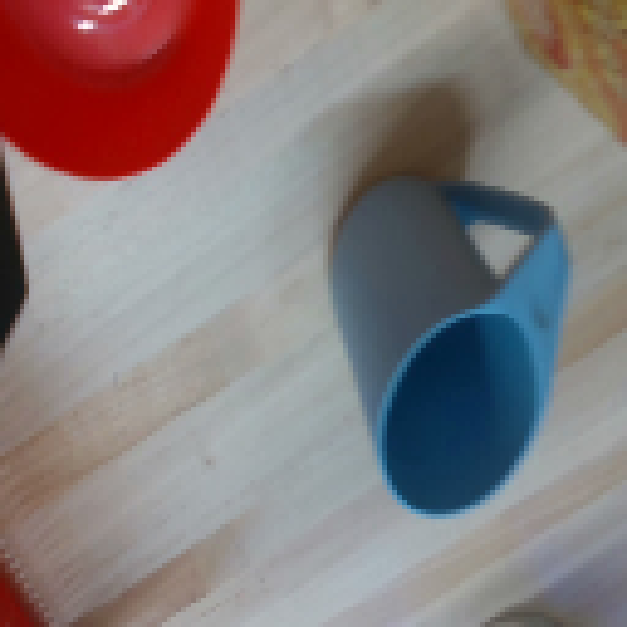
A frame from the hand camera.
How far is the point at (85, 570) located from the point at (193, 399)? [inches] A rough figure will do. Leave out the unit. 4
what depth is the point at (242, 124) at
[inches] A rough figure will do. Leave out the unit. 12
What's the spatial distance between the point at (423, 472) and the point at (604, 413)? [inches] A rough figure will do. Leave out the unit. 8
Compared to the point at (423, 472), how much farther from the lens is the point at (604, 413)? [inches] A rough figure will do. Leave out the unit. 5
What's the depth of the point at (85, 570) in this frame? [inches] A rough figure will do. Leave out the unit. 15
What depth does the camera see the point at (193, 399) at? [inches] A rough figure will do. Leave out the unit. 14
